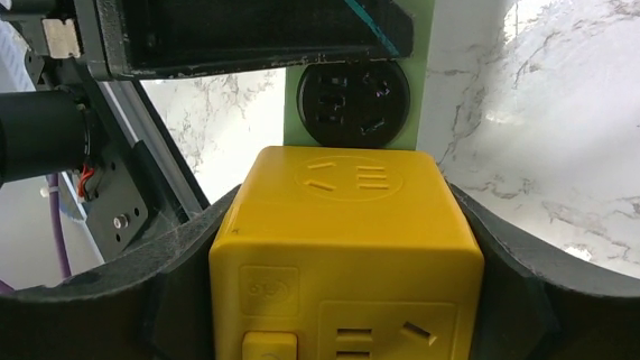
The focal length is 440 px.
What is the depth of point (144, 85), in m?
0.303
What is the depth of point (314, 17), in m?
0.120
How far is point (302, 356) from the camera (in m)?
0.092
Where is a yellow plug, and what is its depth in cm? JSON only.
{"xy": [348, 261], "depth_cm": 9.0}
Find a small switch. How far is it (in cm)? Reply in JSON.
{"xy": [268, 351], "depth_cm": 9.0}
